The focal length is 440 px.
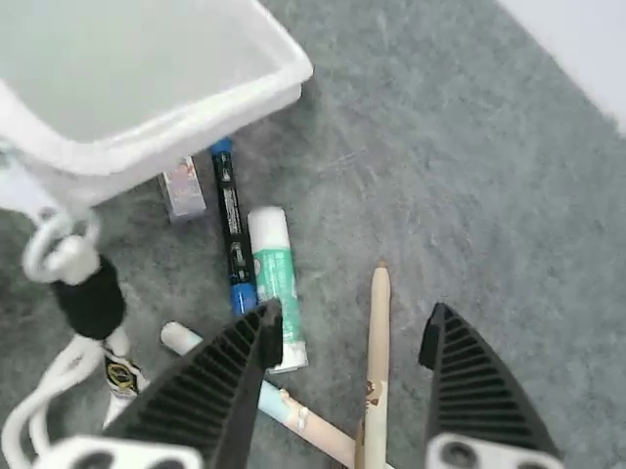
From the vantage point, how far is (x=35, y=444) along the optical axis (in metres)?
0.18

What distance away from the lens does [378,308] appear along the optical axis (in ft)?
0.80

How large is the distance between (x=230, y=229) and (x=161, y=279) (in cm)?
4.2

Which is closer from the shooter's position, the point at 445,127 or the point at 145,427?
the point at 145,427

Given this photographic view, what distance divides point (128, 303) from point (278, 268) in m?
0.07

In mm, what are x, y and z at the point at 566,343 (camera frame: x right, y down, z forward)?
(157, 69, 282)

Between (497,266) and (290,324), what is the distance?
0.15 metres

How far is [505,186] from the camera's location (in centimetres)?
31.3

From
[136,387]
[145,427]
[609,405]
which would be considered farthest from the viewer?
[609,405]

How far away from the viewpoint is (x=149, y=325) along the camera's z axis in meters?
0.21

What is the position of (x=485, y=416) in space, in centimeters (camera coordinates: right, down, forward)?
(3.1, 3.4, 8.3)

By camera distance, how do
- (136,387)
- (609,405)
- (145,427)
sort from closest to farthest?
(145,427), (136,387), (609,405)

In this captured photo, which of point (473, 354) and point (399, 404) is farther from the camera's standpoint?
point (399, 404)

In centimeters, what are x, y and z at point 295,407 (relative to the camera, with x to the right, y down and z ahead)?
(-1.2, 8.3, 21.2)

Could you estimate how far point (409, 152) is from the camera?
11.45 inches

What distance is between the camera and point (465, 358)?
0.331 feet

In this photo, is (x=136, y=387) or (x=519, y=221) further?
(x=519, y=221)

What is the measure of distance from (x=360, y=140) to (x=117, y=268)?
16.0 cm

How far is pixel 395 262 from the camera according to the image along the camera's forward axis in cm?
26.0

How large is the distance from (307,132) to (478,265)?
136 millimetres

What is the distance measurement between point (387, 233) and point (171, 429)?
0.20m

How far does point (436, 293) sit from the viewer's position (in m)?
0.26

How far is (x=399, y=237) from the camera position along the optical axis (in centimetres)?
26.6
